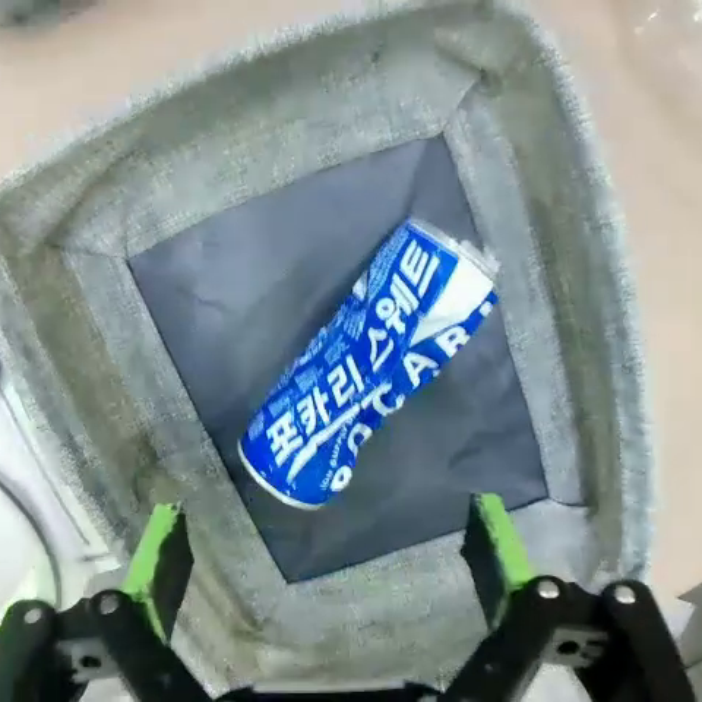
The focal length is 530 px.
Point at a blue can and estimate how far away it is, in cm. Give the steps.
Position in the image: (369, 361)
Edge pixels: (321, 330), (408, 397)
Apparent span = √((408 − 321)² + (397 − 330)²) = 110 px
Actual span ≈ 4.7 cm
Depth = focal length × actual span ÷ apparent span = 530 × 4.7 ÷ 110 = 22.6 cm
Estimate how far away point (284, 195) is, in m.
0.230
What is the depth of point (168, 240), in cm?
23.4
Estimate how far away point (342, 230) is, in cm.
23.5
